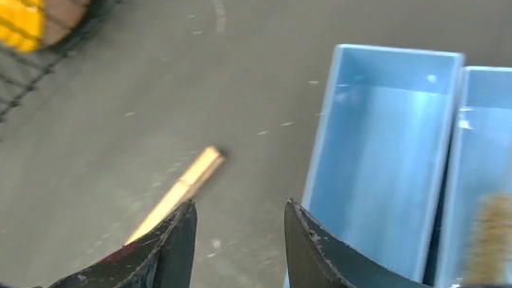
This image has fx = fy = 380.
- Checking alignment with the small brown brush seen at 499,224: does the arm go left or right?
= right
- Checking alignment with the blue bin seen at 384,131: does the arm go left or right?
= right
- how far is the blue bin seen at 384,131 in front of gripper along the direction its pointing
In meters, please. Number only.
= 0.127
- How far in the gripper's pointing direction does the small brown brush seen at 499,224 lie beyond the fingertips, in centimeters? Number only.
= 3.4
